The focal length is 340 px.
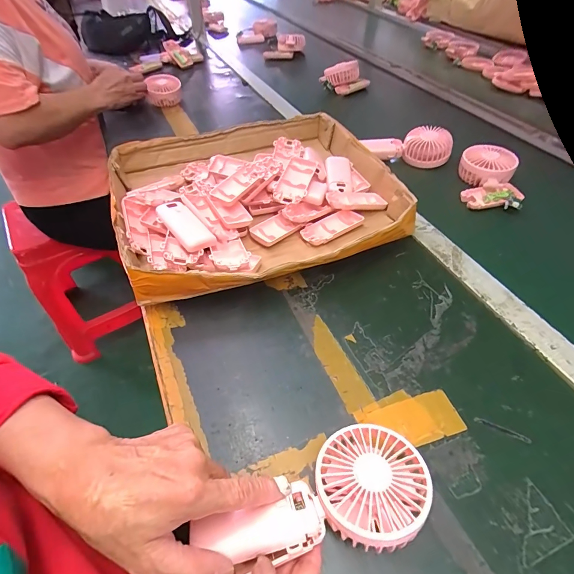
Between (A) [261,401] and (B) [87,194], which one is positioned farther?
(B) [87,194]

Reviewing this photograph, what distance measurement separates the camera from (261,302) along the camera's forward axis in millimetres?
444

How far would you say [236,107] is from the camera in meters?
0.824

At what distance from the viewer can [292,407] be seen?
0.356 metres

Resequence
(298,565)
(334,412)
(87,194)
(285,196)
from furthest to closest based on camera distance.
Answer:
(87,194)
(285,196)
(334,412)
(298,565)

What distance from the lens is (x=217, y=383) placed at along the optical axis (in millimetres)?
373

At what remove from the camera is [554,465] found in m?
0.315

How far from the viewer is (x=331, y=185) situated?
543mm

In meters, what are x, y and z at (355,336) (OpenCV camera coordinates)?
(0.082, 0.060, 0.411)

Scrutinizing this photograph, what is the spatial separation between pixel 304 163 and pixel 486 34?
96.7cm

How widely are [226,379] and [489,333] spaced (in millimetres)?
312

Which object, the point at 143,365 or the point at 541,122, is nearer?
the point at 541,122

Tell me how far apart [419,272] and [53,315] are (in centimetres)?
109.9

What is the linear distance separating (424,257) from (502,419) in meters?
0.226

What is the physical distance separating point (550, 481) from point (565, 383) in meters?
0.111

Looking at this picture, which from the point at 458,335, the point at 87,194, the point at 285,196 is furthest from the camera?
the point at 87,194

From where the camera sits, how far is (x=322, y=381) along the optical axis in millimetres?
375

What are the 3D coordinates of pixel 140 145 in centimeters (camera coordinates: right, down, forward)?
(-25.0, -24.3, 58.4)

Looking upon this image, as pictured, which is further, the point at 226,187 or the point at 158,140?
the point at 158,140

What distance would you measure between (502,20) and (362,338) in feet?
3.793

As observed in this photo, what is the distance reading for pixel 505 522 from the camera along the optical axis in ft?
0.945

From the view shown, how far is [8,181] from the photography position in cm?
75.7

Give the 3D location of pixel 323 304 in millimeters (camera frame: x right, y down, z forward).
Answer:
(47, 22, 443)
